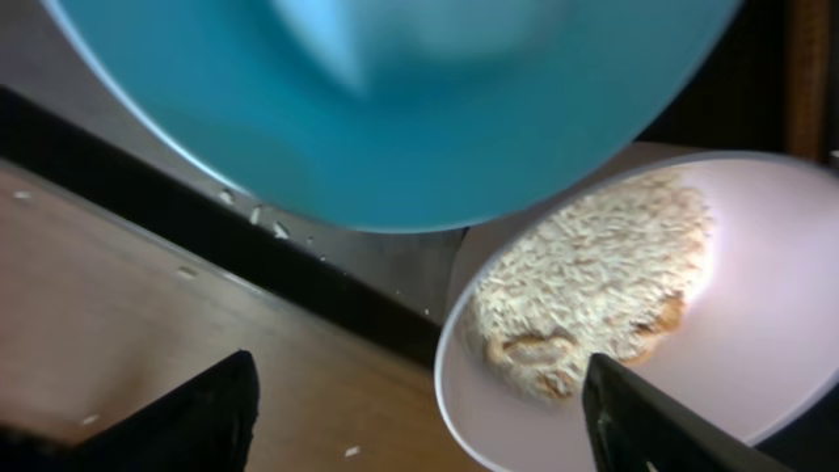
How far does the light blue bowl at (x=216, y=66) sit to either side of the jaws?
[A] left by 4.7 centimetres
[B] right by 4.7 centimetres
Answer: [A]
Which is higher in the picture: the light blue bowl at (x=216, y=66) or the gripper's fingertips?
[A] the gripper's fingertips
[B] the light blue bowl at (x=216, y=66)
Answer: [B]
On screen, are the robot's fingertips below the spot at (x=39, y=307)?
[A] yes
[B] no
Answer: [A]
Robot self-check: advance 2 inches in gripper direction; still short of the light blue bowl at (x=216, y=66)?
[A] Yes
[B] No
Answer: [B]
